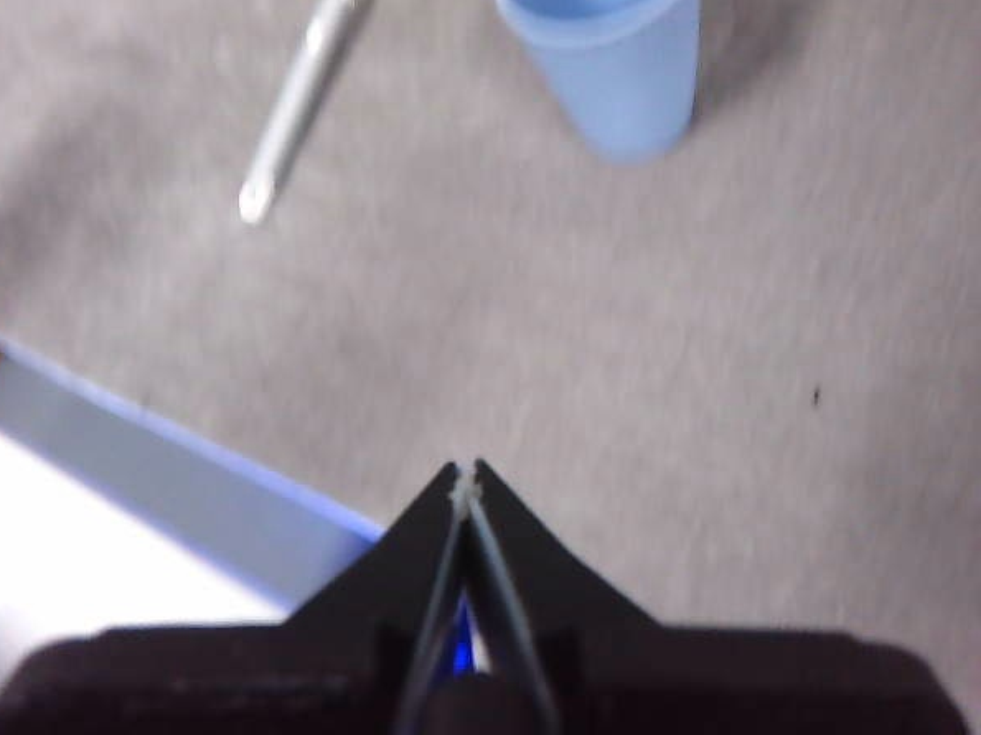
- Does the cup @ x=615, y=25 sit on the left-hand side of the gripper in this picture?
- No.
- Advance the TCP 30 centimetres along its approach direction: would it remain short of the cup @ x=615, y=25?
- No.
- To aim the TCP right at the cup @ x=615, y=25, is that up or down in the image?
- Up.
